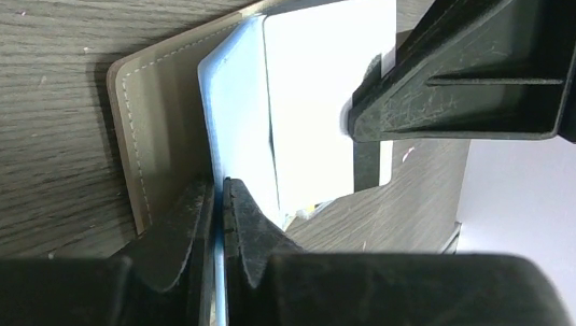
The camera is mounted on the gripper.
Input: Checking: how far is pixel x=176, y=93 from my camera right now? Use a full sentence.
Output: The estimated depth of pixel x=176, y=93 from the camera is 13.3 cm.
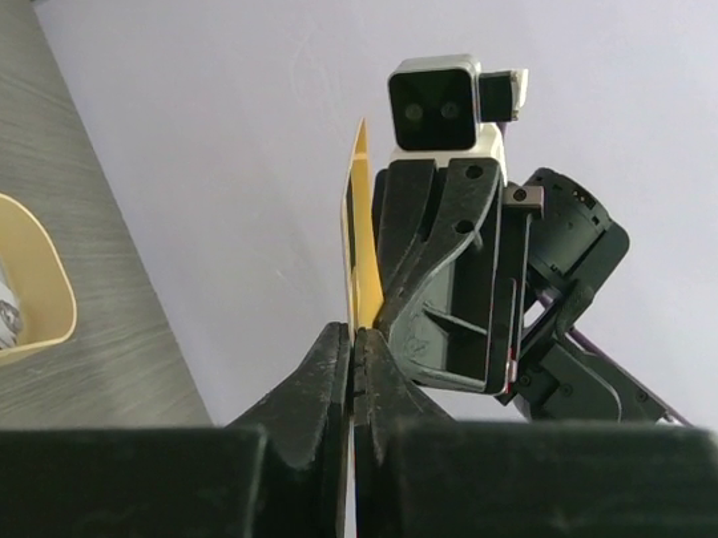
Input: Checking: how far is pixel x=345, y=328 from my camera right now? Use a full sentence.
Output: The estimated depth of pixel x=345, y=328 from the camera is 14.4 cm.
